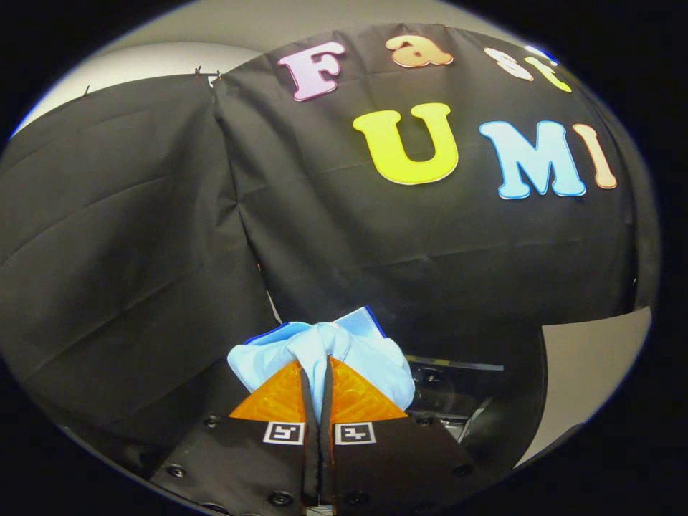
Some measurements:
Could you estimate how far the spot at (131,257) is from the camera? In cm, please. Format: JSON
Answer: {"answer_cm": 45.2}
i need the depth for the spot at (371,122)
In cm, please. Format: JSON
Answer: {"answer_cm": 65.6}
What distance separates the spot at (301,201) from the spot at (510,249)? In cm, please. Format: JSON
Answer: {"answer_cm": 73.6}
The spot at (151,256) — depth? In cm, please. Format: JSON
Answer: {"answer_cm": 50.8}
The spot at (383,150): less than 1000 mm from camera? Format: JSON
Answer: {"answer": true}
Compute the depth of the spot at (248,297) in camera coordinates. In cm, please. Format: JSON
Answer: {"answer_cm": 74.3}
